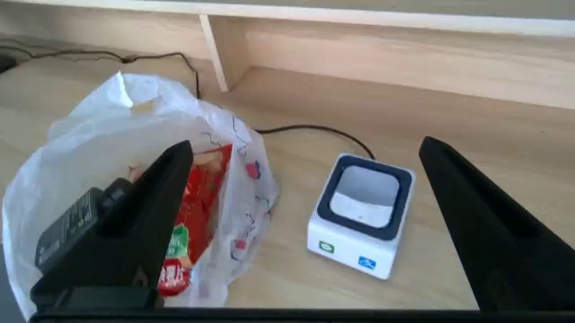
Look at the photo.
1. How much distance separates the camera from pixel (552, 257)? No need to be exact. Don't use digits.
Seven centimetres.
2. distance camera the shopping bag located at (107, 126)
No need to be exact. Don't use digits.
Thirty-eight centimetres.
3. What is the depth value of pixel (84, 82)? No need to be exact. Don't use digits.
Sixty-seven centimetres.
